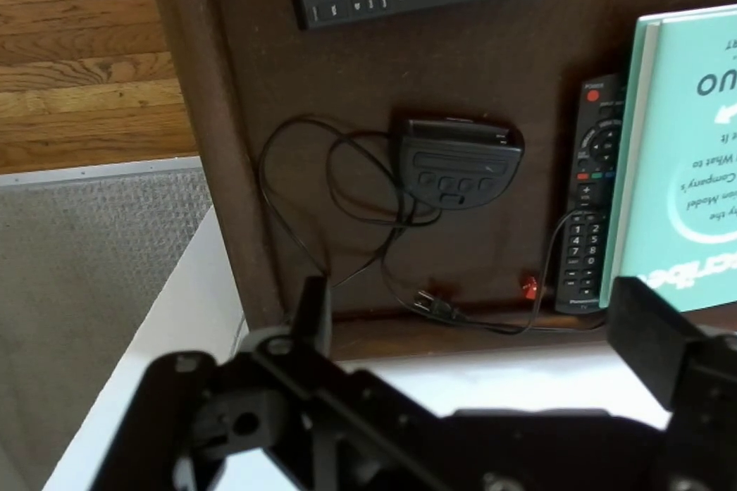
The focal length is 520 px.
To move the teal book near x=717, y=153 toward the middle of the image, do I slide it left or right?
A) left B) right
A
With the gripper at the image centre, which of its sides is more likely to bump the teal book near x=717, y=153, left or right?
A) right B) left
A
